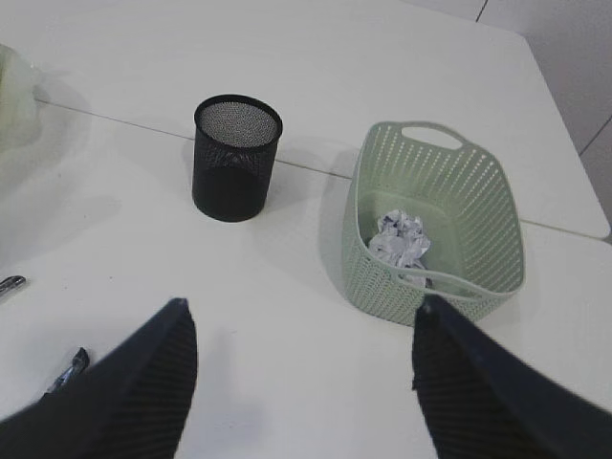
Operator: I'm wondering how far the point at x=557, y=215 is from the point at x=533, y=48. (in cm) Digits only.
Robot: 58.0
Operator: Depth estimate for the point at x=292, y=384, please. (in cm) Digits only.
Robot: 38.2
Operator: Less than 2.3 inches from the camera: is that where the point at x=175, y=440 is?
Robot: No
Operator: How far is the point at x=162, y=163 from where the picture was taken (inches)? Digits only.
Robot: 20.6
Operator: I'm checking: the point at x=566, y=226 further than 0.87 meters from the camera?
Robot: No
